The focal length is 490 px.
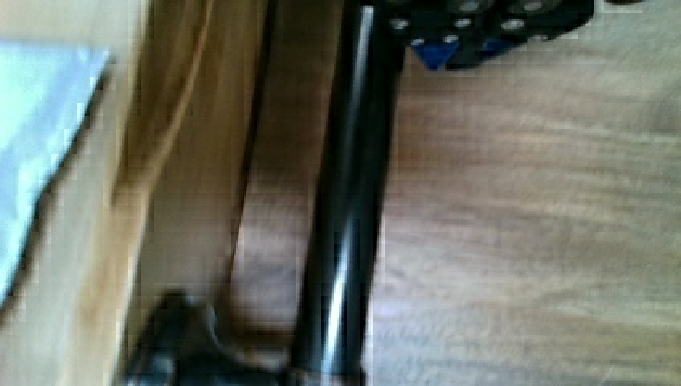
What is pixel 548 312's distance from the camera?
211 mm

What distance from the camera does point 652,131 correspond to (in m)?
0.223

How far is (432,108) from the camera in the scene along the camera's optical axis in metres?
0.223

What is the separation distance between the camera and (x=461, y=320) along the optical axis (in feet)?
0.691

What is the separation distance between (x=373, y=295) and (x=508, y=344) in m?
0.060

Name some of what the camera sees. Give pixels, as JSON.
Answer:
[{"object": "black handle", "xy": [349, 200]}]

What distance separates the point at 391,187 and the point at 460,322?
64 mm

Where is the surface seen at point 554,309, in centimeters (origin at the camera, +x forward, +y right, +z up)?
(21.1, 8.8, -5.2)

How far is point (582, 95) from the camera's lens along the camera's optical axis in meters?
0.224

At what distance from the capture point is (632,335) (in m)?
0.211

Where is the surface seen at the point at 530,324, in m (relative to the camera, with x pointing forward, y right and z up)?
(0.211, 0.077, -0.058)

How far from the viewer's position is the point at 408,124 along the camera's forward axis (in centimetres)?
22.2

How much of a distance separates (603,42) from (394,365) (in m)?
0.172

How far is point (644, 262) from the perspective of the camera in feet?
0.704

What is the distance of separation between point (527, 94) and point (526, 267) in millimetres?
77
